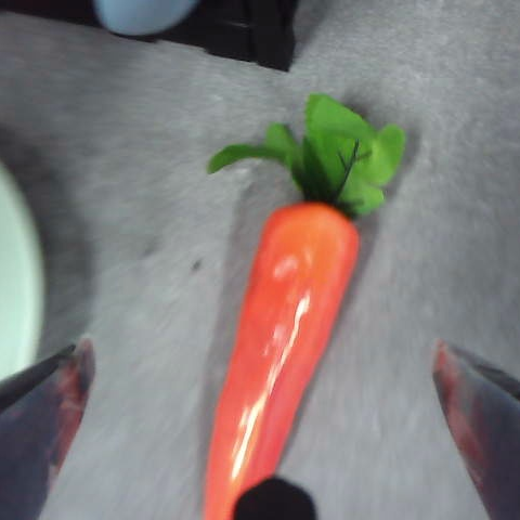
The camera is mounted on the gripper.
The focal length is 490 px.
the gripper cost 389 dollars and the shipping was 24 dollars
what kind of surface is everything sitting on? a plain grey surface
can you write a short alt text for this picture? a glossy toy-like carrot with green leaves lies between the dark tips of a gripper.
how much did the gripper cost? 389 dollars
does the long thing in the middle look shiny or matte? it looks shiny, with bright streaks of light reflecting along it.
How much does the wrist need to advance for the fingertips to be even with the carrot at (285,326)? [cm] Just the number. 5
